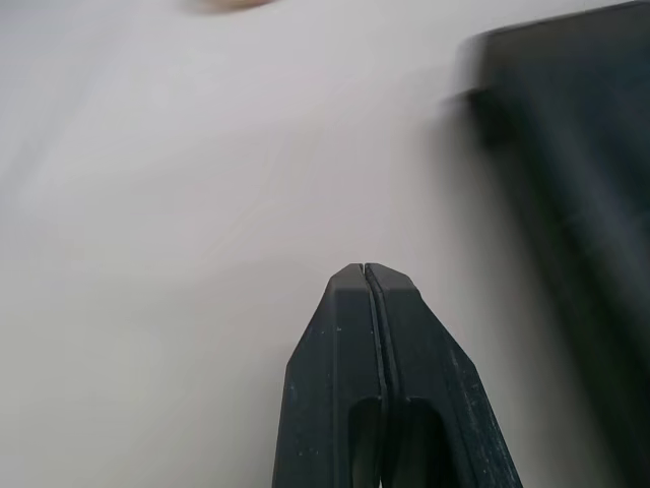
Tell me the distance between the camera and point [408, 455].
Options: 13 mm | 21 mm | 36 mm | 60 mm
Answer: 60 mm
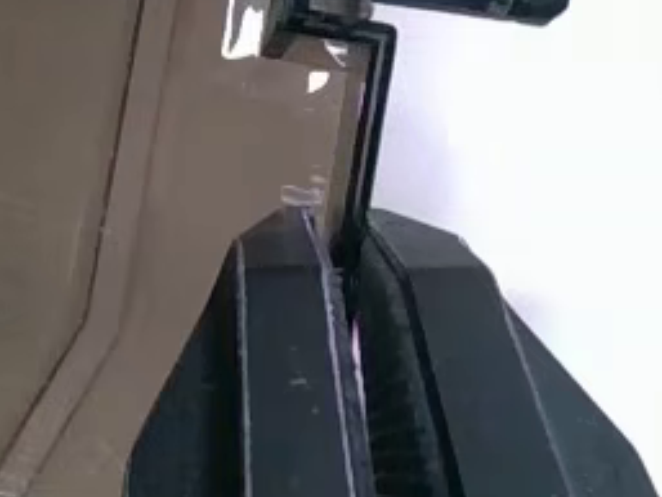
Tell me the distance between the camera and point [320, 47].
Options: 172 mm | 264 mm | 112 mm | 404 mm
Answer: 112 mm
